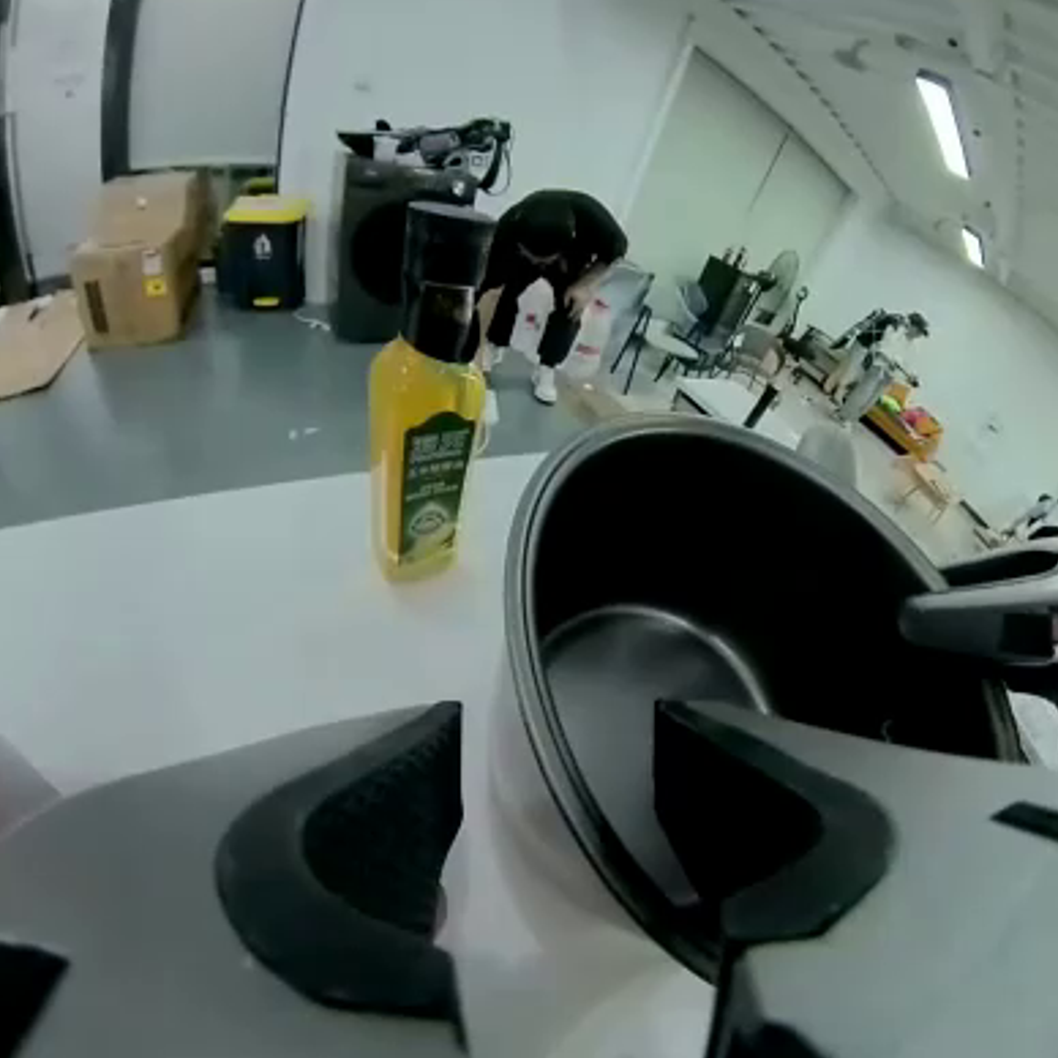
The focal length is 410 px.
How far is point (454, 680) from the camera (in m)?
0.215
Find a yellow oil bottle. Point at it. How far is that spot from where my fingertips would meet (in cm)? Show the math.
Where the fingertips would meet: pixel (587, 692), depth ≈ 11.0 cm
Yellow oil bottle: pixel (426, 385), depth ≈ 16.4 cm
Ahead = object depth − fingertip depth = 16.4 − 11.0 = 5.4 cm
Right of the fingertips ≈ -6.3 cm
Down from the fingertips ≈ -10.3 cm
Total distance = √(ahead² + right² + down²) = √(5.4² + (-6.3)² + (-10.3)²) = 13.2 cm
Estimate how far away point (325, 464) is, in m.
1.314
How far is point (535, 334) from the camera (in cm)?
228.1
